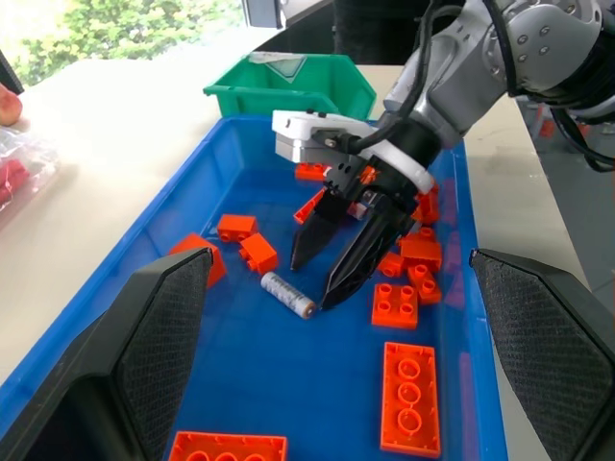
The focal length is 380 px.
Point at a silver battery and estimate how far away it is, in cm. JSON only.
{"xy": [282, 290], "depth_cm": 27.0}
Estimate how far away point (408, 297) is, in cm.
25.5
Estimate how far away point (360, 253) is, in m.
0.248
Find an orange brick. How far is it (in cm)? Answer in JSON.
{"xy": [396, 302], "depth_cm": 25.6}
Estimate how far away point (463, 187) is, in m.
0.272
